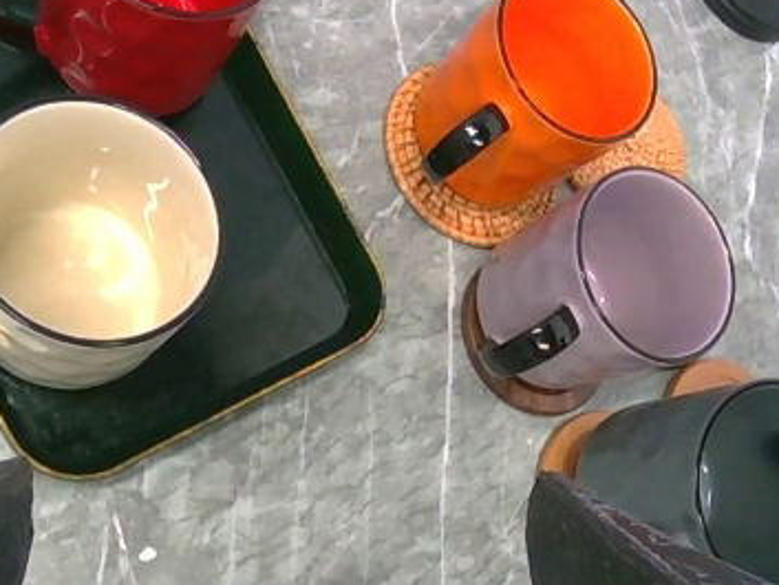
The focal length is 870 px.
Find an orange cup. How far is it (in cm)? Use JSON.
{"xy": [548, 80], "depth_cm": 44.4}
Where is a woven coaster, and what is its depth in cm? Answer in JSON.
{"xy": [475, 224], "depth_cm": 45.2}
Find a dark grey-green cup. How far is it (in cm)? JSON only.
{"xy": [691, 464], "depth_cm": 34.7}
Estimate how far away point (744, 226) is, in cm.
53.9
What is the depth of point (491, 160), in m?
0.402
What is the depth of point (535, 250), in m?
0.386
